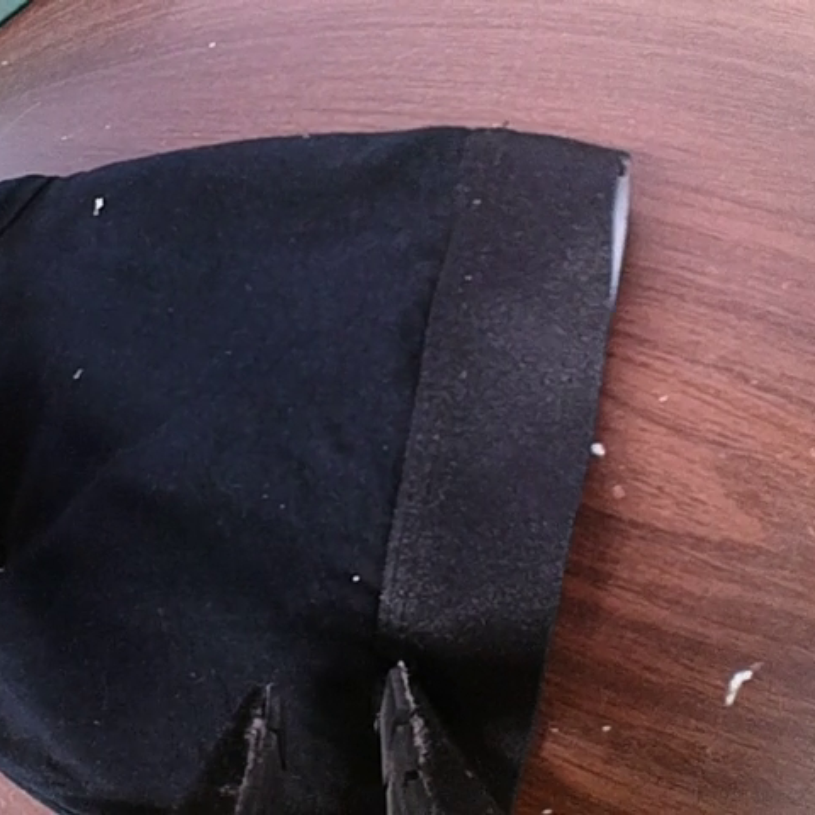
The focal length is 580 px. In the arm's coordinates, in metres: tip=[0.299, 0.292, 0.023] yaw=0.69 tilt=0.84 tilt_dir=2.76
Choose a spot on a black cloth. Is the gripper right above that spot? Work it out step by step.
Black cloth: at (289, 372)
Spot straight below the gripper: (355, 703)
Error right in the image ≈ -0.012 m
Error up in the image ≈ 0.067 m
Image right, in the arm's axes = (cos(yaw), sin(yaw)) = (cos(0.69), sin(0.69)) = (0.771, 0.637)
Image up, in the arm's axes = (-sin(yaw), cos(yaw)) = (-0.637, 0.771)
Move = error right × image right + error up × image up = -0.012 × (0.771, 0.637) + 0.067 × (-0.637, 0.771) = (-0.052, 0.044) m
New position = tip + move = (0.299, 0.292) + (-0.052, 0.044) = (0.247, 0.336) m
Distance to move = √((-0.052)² + 0.044²) = 0.068 m
Lined up (within 0.02 m)? 0.068 ≥ 0.02, so no
